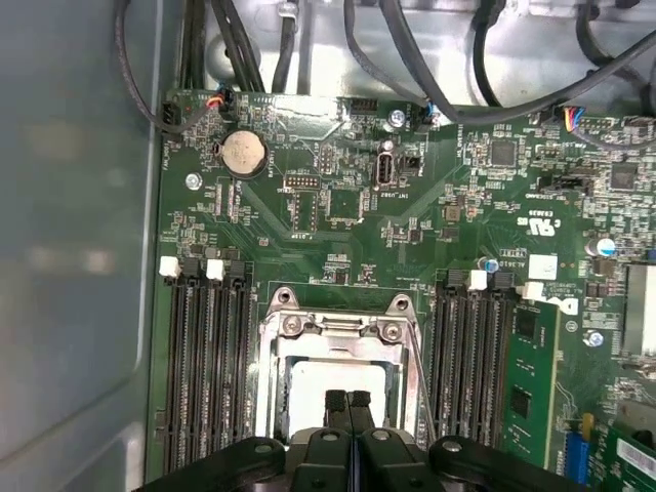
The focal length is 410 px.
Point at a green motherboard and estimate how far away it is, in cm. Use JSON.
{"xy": [363, 207], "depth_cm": 19.3}
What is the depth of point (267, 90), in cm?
20.7
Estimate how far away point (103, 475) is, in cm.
16.6
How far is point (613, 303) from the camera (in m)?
0.193
